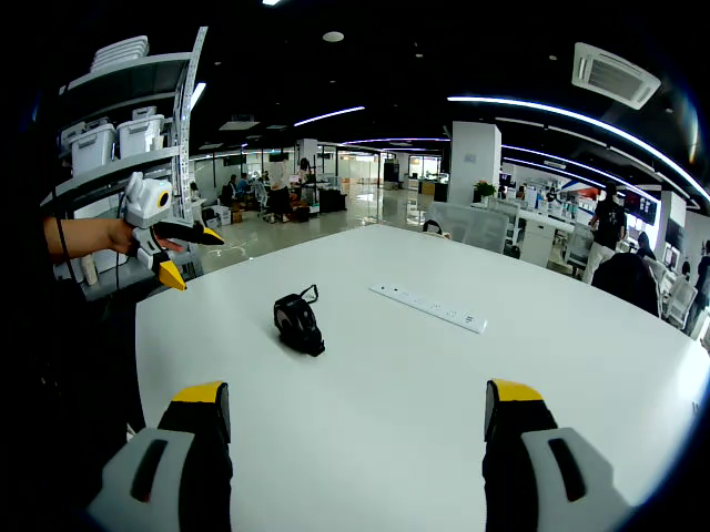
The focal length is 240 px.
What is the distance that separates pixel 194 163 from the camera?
14.777 feet

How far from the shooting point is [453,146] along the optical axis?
15.098 feet

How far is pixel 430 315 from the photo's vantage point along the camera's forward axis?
0.488 meters

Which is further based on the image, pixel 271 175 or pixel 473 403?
pixel 271 175

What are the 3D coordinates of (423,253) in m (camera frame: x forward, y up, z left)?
(0.852, 0.077, -0.238)

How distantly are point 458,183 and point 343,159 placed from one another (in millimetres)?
2821

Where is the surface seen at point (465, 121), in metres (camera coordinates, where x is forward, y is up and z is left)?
(4.213, 3.562, -2.472)

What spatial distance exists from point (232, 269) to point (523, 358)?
0.825 meters

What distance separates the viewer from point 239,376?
316 millimetres

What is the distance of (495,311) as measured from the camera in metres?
0.492

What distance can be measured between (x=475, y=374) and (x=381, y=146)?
5.813 meters

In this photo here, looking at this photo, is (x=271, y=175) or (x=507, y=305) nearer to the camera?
(x=507, y=305)

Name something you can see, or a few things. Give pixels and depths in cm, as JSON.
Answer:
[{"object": "tape measure", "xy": [301, 321], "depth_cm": 36.3}]

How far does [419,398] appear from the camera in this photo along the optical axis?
0.968 feet

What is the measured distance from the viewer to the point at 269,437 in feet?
0.747

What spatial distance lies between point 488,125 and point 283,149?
200.04 inches

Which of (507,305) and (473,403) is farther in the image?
(507,305)

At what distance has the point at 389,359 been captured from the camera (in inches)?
14.60
